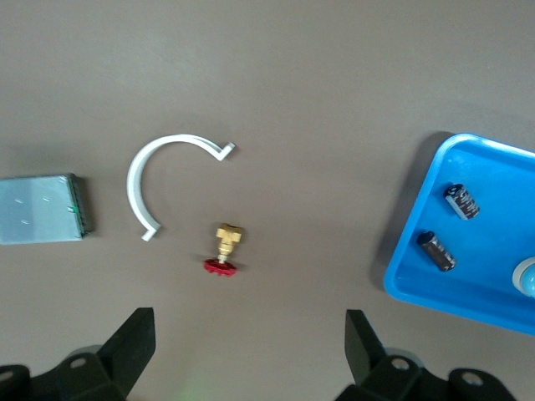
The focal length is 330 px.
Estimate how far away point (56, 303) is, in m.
0.556
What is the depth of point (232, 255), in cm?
52.2
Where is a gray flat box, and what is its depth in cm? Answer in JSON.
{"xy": [41, 210], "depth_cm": 47.2}
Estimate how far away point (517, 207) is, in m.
0.486
